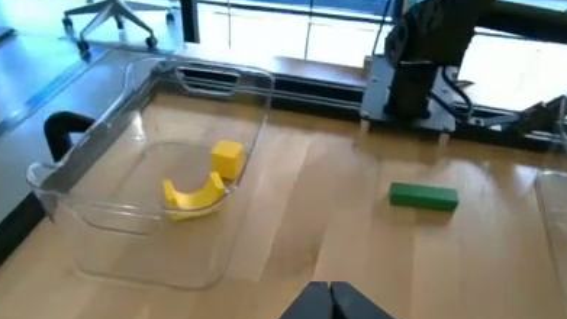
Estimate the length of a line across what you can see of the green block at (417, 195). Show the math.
Real span ≈ 7.8 cm
Edge pixels: (389, 193), (456, 200)
Span in the image = √((456 - 389)² + (200 - 193)²) = 67 px
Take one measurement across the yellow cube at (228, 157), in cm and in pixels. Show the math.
Real span ≈ 4.5 cm
Edge pixels: (228, 141), (228, 179)
Span in the image = 179 - 141 = 38 px
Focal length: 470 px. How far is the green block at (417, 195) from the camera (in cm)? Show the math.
Distance = focal length × real span / span in the image = 470 × 7.8 / 67 = 54.7 cm
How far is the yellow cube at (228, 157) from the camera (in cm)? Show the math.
Distance = focal length × real span / span in the image = 470 × 4.5 / 38 = 55.7 cm
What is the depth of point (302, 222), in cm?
51.8
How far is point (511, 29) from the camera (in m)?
0.911
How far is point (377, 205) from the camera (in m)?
0.544
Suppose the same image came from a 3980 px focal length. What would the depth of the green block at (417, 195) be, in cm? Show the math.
Distance = focal length × real span / span in the image = 3980 × 7.8 / 67 = 463.3 cm
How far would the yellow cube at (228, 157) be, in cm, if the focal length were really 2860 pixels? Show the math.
Distance = focal length × real span / span in the image = 2860 × 4.5 / 38 = 338.7 cm
